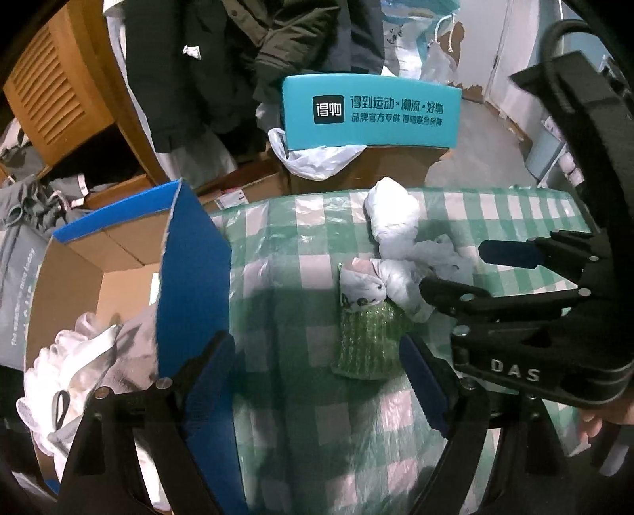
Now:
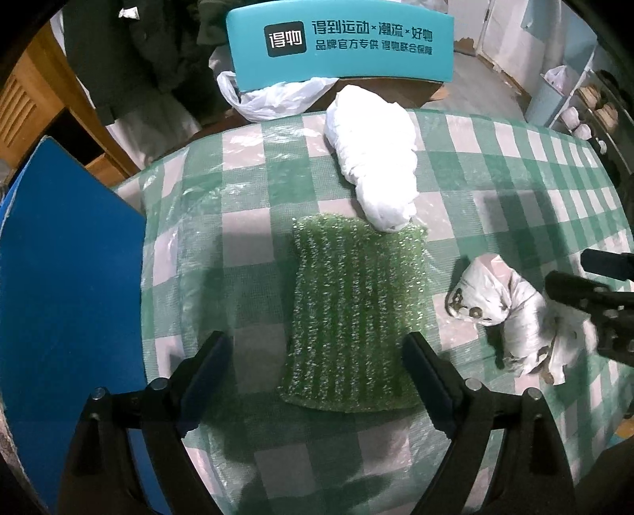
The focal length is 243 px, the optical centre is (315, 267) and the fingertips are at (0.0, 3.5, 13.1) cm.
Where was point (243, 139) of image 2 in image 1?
[309, 204]
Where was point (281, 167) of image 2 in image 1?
[336, 228]
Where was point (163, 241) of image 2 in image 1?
[252, 268]
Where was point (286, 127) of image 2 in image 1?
[338, 199]
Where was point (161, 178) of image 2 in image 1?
[243, 221]
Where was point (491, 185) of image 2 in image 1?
[472, 242]
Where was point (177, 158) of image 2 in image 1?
[256, 208]
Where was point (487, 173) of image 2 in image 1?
[469, 234]
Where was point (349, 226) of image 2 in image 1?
[376, 269]
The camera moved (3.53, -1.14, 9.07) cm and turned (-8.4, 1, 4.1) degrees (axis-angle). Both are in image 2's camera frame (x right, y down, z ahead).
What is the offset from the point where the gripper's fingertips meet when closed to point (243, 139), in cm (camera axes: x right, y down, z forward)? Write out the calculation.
Same point in image 1: (309, 204)
Lens distortion: too large to triangulate
Depth ~ 15.2 cm
Right of the camera ~ -5.2 cm
Down from the camera ~ -9.2 cm
From the fingertips = (right, down, depth) - fingertips = (-5.2, -9.2, 15.2) - (0.0, 3.5, 13.1) = (-5.2, -12.7, 2.1) cm
Between the fingers? no
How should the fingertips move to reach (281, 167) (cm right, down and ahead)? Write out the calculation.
Same point in image 1: (336, 228)
Lens distortion: small
With the camera's turn undone = (336, 228) rotated by (8.4, -1, -4.1) degrees = (328, 189)
Parallax in x = 328 - 281 = 47 px
Pixels from centre = 328 - 315 = 13 px
Depth = (focal length * move right - pixels from centre * move ahead) / parallax = (243 * 3.53 - 13 * 9.07) / 47 = (857.79 - 117.91) / 47 = 739.88 / 47 = 15.7 cm
Right of the camera ~ -2.3 cm
Down from the camera ~ -6.9 cm
From the fingertips = (right, down, depth) - fingertips = (-2.3, -6.9, 15.7) - (0.0, 3.5, 13.1) = (-2.3, -10.4, 2.6) cm
Between the fingers? no
